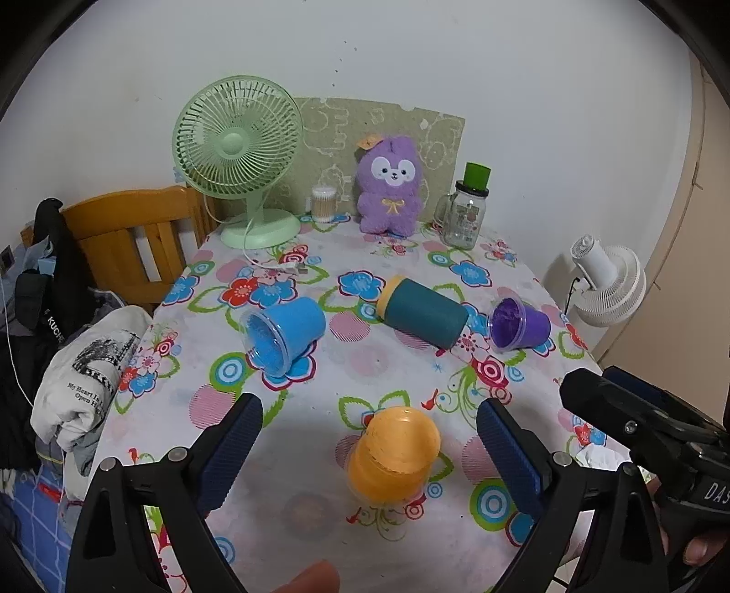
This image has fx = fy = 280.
Q1. Is the surface at [511, 376] less than 20 cm from the camera? Yes or no?
A1. No

Q2. Is the surface at [278, 309] less than 14 cm from the camera? Yes or no?
A2. No

Q3. Is the surface at [431, 141] less than 100 cm from the camera? Yes or no?
A3. Yes

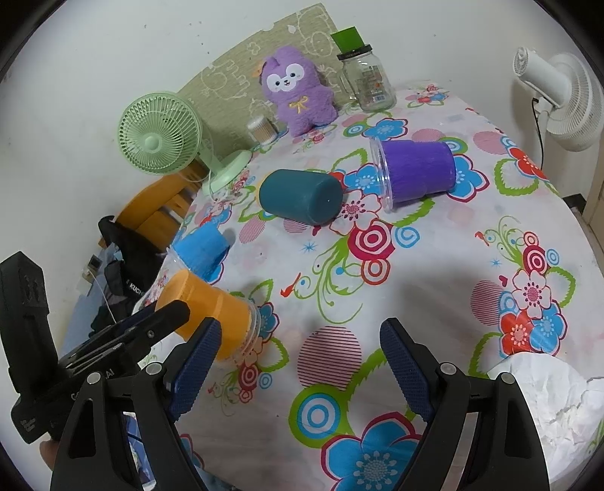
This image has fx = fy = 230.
Q4. Is the surface at [471, 158] less than 50 cm from the camera? Yes or no?
A4. Yes

Q5. Is the surface at [370, 96] less than 10 cm from the camera? Yes or no?
A5. No

Q6. Is the surface at [157, 282] less than 85 cm from the camera? Yes or no?
A6. Yes

